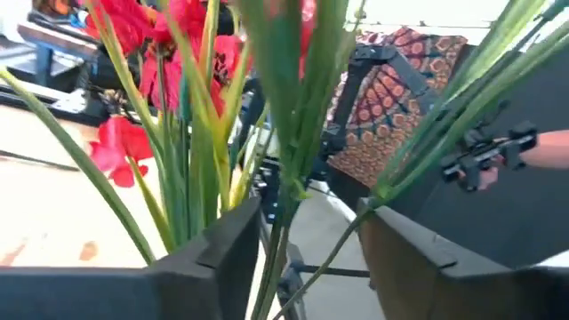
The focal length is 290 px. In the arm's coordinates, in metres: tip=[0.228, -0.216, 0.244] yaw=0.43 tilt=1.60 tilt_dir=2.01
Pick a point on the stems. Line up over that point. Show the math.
Stems: pixel (284, 133)
Where the gripper would land: below the image
Gap right in the image ≈ -0.022 m
Gap up in the image ≈ -0.002 m
Image right, in the arm's axes = (cos(yaw), sin(yaw)) = (cos(0.43), sin(0.43)) = (0.909, 0.417)
Image up, in the arm's axes = (-sin(yaw), cos(yaw)) = (-0.417, 0.909)
Move = gap right * image right + gap up * image up = -0.022 * (0.909, 0.417) + (-0.002) * (-0.417, 0.909) = (-0.019, -0.011) m
New position = tip + move = (0.228, -0.216) + (-0.019, -0.011) = (0.209, -0.227) m
Length of the move = sqrt((-0.019)^2 + (-0.011)^2) = 0.022 m
Lined up before the move (within 0.02 m)? 0.022 >= 0.02, so no
